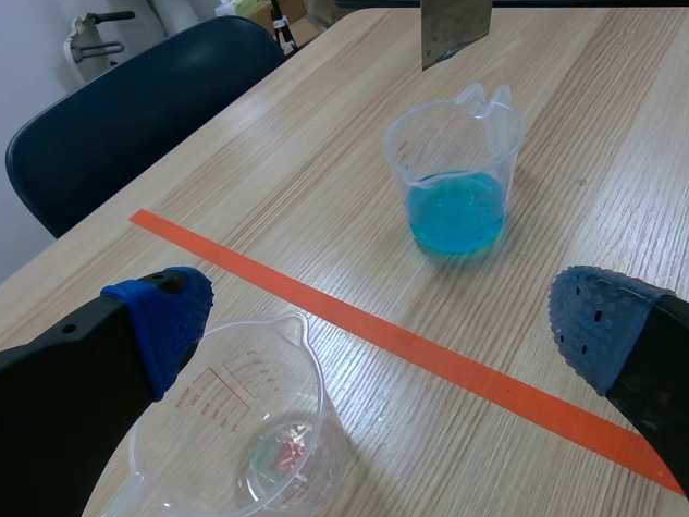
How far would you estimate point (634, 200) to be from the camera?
32.4 centimetres

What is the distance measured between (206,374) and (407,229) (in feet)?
0.662

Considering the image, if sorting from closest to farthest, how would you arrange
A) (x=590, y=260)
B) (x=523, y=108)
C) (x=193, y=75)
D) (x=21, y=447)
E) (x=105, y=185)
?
1. (x=21, y=447)
2. (x=590, y=260)
3. (x=523, y=108)
4. (x=105, y=185)
5. (x=193, y=75)

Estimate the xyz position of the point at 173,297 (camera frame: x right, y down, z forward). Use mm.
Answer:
(-37, 9, 93)

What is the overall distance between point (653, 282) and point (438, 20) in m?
0.216

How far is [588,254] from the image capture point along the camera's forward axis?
30.1 centimetres

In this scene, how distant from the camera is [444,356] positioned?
0.275 metres

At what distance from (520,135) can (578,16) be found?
393 mm

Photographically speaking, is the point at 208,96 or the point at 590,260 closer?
the point at 590,260

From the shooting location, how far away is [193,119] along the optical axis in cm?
64.7

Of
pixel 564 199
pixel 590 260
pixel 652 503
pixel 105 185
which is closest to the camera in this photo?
pixel 652 503

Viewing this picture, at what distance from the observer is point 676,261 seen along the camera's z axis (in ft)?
0.925

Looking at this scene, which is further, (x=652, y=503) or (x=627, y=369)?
(x=652, y=503)

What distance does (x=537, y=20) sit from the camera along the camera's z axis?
0.556 m

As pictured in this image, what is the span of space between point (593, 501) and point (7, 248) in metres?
1.429

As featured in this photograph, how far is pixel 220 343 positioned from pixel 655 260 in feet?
0.940

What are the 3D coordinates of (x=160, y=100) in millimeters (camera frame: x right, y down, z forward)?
(-263, -226, 614)

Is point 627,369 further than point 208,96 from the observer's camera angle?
No

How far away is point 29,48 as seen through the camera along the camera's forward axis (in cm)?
163.5

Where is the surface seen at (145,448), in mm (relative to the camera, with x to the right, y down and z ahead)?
(-91, 88, 193)

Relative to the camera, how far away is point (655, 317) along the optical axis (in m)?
0.074

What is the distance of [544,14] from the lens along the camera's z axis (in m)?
0.562

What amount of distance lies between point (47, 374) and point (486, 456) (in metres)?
0.223
